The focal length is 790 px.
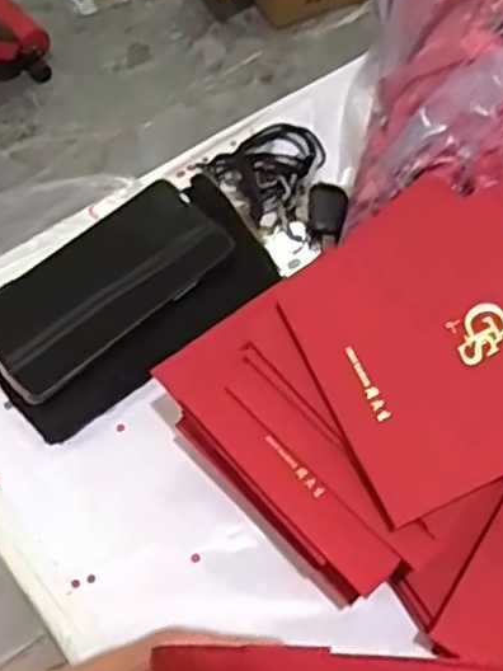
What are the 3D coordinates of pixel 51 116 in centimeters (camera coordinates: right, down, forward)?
(-42.7, -46.6, 171.0)

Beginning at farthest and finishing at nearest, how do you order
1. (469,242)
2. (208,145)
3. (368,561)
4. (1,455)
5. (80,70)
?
(80,70) > (208,145) > (1,455) > (469,242) > (368,561)

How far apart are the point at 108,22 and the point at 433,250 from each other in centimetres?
156.9

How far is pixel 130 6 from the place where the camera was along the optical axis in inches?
71.26

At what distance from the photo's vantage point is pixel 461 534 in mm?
425

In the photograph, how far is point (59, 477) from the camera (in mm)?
470

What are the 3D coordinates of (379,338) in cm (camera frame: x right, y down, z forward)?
(6.7, 0.2, 41.4)

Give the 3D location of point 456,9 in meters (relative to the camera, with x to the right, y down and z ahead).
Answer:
(0.124, -0.196, 0.483)

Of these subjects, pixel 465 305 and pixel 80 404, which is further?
pixel 80 404

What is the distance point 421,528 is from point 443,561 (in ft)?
0.146

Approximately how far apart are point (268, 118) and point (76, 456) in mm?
303

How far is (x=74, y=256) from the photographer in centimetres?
51.7

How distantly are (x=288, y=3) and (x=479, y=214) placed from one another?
152.6cm

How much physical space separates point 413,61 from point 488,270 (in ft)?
0.494

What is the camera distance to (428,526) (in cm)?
39.1

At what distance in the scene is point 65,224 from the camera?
0.553 meters

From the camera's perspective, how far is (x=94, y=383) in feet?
1.585

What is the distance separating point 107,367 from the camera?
0.485 metres

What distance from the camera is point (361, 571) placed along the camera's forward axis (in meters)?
0.388

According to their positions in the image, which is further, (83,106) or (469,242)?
(83,106)

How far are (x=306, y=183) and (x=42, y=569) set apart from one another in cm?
31.3

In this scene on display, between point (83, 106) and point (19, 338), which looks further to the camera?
point (83, 106)

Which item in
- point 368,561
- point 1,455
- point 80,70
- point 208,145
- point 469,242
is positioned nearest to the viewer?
point 368,561
